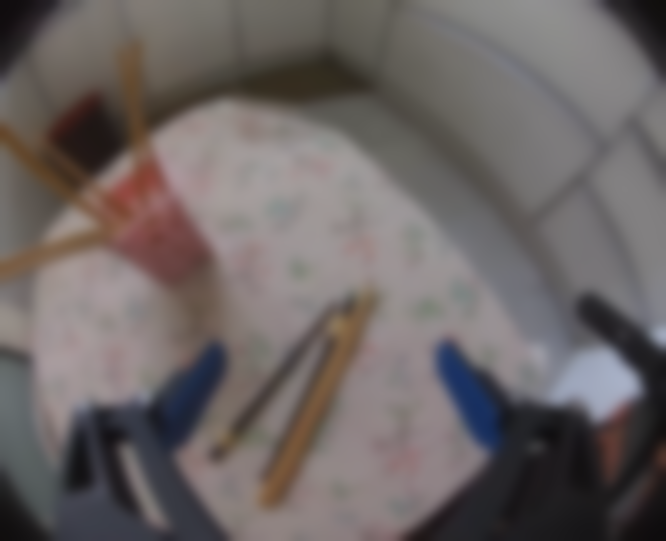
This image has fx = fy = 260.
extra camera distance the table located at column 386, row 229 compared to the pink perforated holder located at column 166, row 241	0.087 m
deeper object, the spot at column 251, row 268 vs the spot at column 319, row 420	the spot at column 251, row 268
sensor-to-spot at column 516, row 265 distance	0.586 m
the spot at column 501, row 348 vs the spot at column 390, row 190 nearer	the spot at column 501, row 348
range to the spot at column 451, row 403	0.211 m
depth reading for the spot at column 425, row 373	0.222 m
